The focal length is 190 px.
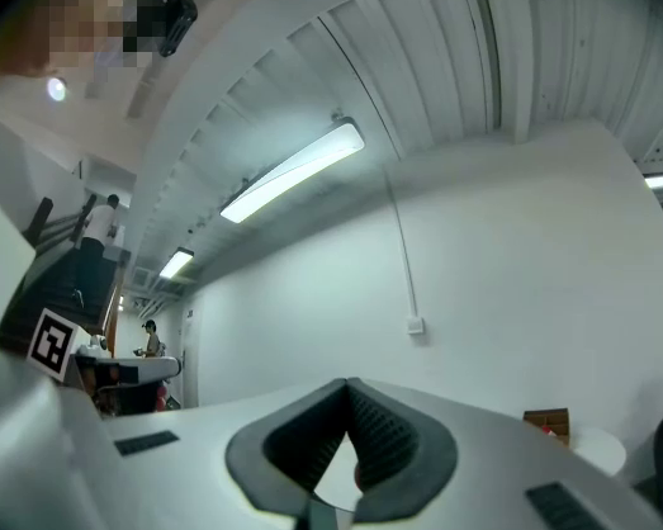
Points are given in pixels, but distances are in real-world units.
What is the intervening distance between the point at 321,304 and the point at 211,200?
5.159 feet

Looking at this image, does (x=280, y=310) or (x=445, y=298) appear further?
(x=280, y=310)

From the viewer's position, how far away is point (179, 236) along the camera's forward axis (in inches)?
90.14

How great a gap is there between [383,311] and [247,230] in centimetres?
197.8

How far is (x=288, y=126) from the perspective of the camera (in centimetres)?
118.6

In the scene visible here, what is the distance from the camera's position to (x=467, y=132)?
112.2 cm

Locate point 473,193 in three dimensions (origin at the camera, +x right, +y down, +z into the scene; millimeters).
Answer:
(886, -475, 1004)

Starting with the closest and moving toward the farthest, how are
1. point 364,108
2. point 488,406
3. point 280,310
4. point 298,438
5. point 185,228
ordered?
point 298,438
point 488,406
point 364,108
point 280,310
point 185,228

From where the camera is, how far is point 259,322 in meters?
1.753

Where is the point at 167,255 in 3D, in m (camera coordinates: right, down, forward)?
(-2.738, -0.212, 2.706)

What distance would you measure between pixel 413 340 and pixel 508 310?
0.532 metres

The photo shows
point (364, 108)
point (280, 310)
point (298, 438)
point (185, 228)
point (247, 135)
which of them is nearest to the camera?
point (298, 438)

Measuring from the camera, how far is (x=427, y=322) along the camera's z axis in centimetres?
93.8

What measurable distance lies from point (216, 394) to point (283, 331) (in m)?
1.486

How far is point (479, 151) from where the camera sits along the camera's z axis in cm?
105.4

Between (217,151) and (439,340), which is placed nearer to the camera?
(439,340)

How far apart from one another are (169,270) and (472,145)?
3779 mm

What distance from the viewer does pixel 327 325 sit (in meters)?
1.305

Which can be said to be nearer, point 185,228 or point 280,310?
point 280,310

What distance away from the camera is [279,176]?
1.157 m

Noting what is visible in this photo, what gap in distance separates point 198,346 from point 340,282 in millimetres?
2623

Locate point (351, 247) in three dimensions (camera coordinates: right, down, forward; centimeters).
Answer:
(15.0, -12.8, 141.2)

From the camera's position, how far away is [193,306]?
299.3cm
